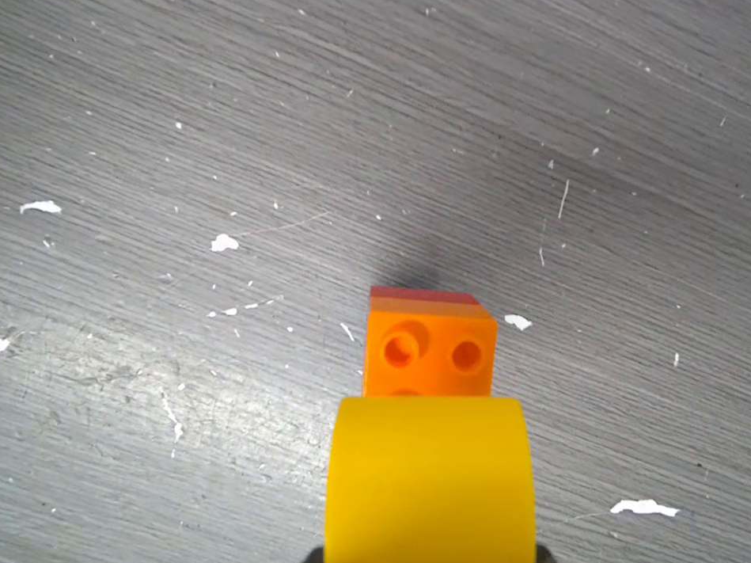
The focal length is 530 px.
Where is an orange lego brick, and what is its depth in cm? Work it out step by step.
Pixel: (433, 335)
Endpoints: (366, 341), (495, 351)
Apparent span = √((495 − 366)² + (351 − 341)²) = 129 px
Physical span ≈ 3.3 cm
Depth = focal length × physical span / apparent span = 530 × 3.3 / 129 = 13.6 cm
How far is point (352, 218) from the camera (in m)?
0.234
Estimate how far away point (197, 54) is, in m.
0.221
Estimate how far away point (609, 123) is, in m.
0.240
